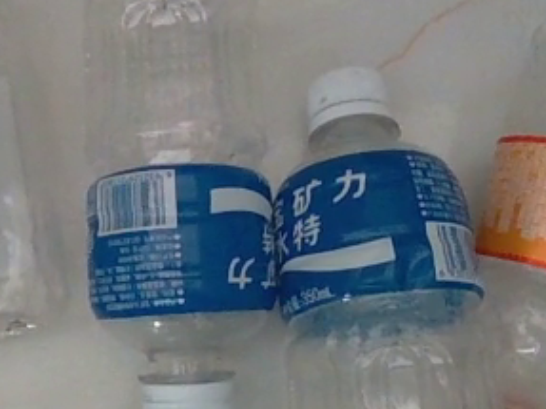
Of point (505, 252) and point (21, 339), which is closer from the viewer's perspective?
point (505, 252)

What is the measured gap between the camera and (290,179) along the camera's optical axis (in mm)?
255

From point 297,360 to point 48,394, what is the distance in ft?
0.34

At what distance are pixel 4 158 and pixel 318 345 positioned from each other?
12.0 centimetres

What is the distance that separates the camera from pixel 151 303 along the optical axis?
228mm

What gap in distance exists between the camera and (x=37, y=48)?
11.94 inches

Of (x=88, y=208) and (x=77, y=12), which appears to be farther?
(x=77, y=12)

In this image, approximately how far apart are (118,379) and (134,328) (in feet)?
0.18

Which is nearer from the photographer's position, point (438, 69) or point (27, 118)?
point (27, 118)

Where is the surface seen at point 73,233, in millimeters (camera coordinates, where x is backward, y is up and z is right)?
(-289, -11, -79)

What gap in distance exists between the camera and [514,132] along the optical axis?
0.26m

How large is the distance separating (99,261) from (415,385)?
10.2cm

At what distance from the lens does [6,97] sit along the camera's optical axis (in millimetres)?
252

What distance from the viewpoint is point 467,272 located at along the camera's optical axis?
0.23 metres

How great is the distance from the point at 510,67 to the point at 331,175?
0.11m

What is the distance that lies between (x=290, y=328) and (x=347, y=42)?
0.12 metres

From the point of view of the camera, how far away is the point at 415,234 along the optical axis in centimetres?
23.2

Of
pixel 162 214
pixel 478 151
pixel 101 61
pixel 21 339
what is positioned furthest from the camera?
pixel 478 151

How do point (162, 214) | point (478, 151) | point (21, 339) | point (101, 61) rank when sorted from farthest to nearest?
point (478, 151)
point (21, 339)
point (101, 61)
point (162, 214)

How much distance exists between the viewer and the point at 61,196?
29.2 centimetres

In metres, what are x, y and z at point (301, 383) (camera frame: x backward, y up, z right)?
(-0.239, -0.056, 0.008)

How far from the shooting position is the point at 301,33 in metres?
0.31

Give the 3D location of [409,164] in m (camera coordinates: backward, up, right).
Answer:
(-0.242, 0.013, 0.042)
